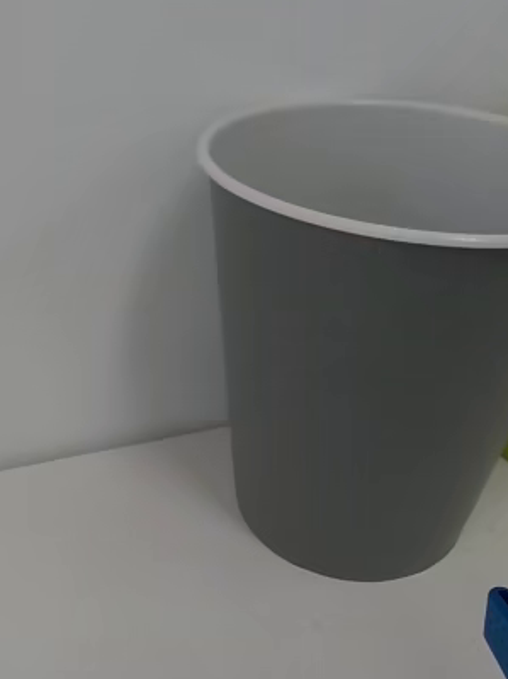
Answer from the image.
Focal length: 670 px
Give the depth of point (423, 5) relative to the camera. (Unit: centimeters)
It's about 41.0 centimeters away.

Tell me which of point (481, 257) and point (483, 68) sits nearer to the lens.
It looks like point (481, 257) is nearer.

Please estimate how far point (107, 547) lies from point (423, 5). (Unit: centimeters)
About 37.0 centimeters apart.

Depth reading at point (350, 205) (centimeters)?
Approximately 42.6 centimeters.

